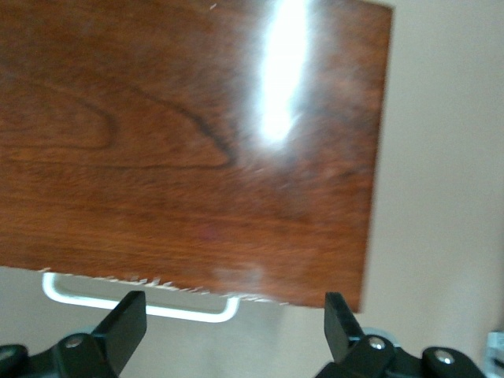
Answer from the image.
Right or left: which way to slide the gripper toward the white handle? -> Left
Do the fingers need to come up or go down in the wrist cam's view to aim at the white handle? -> Down
Along the approach direction, how far is the white handle past the fingertips? -> 0.101 m
